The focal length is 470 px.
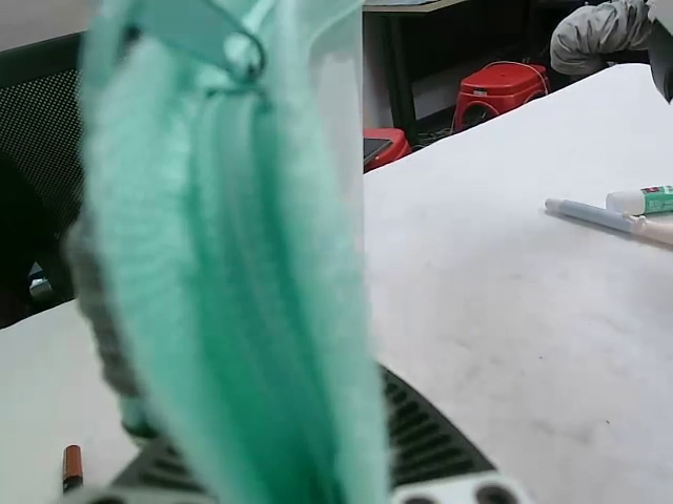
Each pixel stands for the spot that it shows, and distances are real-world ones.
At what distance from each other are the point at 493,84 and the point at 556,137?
131.2cm

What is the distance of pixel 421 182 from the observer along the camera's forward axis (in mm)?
502

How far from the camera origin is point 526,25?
6.325ft

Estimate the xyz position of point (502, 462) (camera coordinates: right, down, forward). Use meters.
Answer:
(0.080, 0.102, 0.231)

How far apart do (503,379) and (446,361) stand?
1.36 inches

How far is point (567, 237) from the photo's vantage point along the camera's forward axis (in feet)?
1.210

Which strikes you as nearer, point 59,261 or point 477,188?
point 477,188

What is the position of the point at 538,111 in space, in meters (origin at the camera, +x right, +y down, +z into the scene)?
(0.250, -0.176, 0.590)

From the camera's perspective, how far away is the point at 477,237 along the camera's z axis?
0.395 metres

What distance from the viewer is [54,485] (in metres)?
0.278

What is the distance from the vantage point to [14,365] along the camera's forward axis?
38.7cm

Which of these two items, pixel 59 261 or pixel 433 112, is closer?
pixel 59 261

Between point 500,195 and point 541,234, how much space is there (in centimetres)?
7.6

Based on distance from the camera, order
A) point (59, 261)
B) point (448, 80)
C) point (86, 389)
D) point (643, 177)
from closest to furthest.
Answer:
1. point (86, 389)
2. point (643, 177)
3. point (59, 261)
4. point (448, 80)

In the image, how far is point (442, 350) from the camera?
0.300 metres

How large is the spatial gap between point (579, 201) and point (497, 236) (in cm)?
8.3

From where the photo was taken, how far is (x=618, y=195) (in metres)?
0.372
